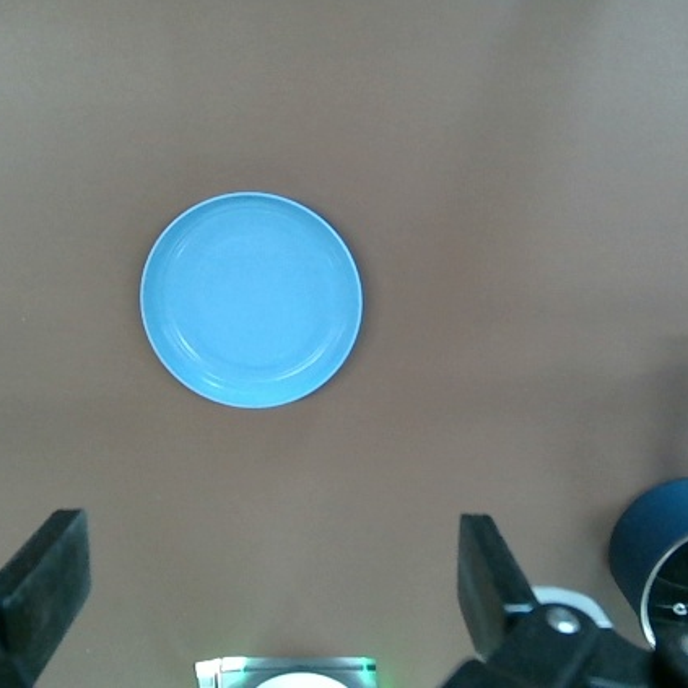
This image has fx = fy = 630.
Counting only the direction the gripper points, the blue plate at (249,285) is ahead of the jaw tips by 42.3 cm.
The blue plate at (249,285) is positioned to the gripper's left.
